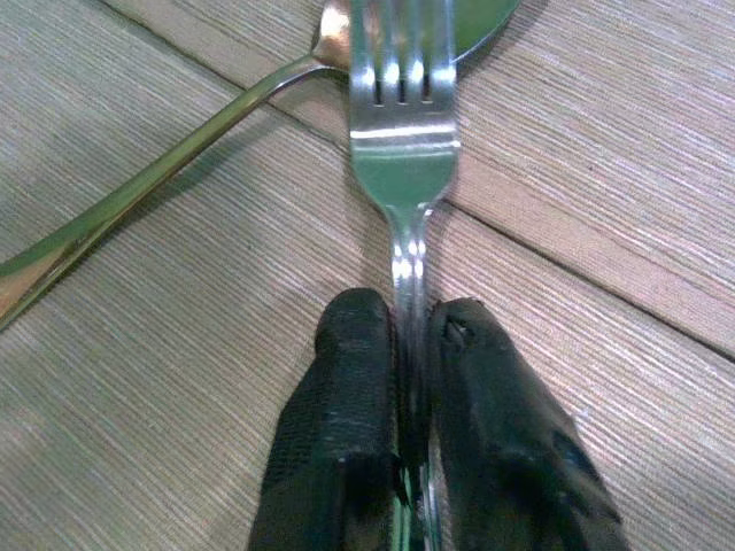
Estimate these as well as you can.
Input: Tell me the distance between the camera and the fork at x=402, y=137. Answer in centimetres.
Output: 10.8 centimeters.
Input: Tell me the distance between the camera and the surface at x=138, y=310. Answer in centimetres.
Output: 12.0 centimeters.
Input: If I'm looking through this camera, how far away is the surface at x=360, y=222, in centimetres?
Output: 11.9 centimeters.
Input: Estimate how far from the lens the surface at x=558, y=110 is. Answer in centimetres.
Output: 12.1 centimeters.
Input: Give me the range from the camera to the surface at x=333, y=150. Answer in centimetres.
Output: 12.4 centimeters.
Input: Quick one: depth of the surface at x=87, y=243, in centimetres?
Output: 11.9 centimeters.
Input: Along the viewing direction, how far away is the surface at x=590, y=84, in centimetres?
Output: 12.1 centimeters.
